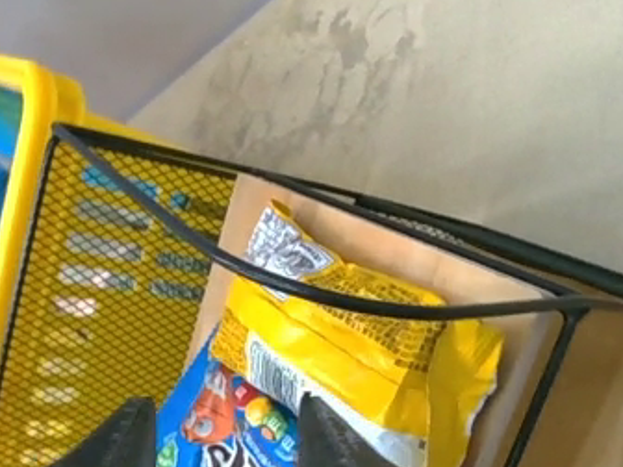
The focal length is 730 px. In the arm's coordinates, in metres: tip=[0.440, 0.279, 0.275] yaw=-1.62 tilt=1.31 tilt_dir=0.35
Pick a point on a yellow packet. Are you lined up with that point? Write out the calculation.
Yellow packet: at (410, 382)
Going straight down, the gripper lands at: (461, 428)
Error right in the image ≈ -0.006 m
Error up in the image ≈ 0.012 m
Image right, in the arm's axes = (cos(yaw), sin(yaw)) = (cos(-1.62), sin(-1.62)) = (-0.049, -0.999)
Image up, in the arm's axes = (-sin(yaw), cos(yaw)) = (0.999, -0.049)
Move = error right × image right + error up × image up = -0.006 × (-0.049, -0.999) + 0.012 × (0.999, -0.049) = (0.012, 0.005) m
Goal = tip + move = (0.440, 0.279) + (0.012, 0.005) = (0.452, 0.284) m
Distance to move = √(0.012² + 0.005²) = 0.013 m
Lined up (within 0.02 m)? 0.013 < 0.02, so yes
